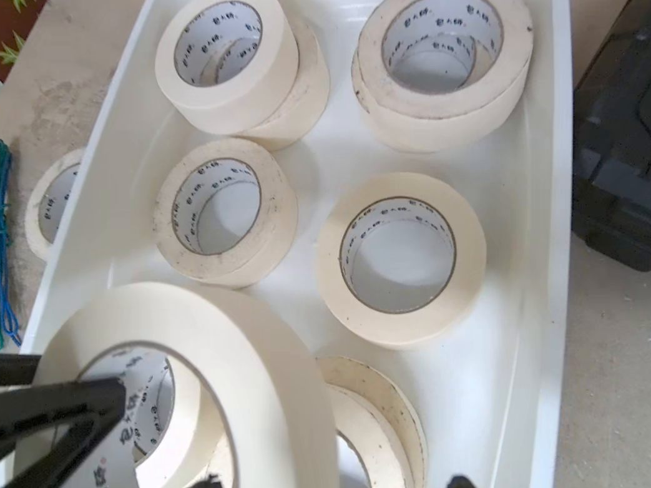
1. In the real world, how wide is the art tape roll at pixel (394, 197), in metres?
0.115 metres.
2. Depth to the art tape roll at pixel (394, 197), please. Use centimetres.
30.5 centimetres.
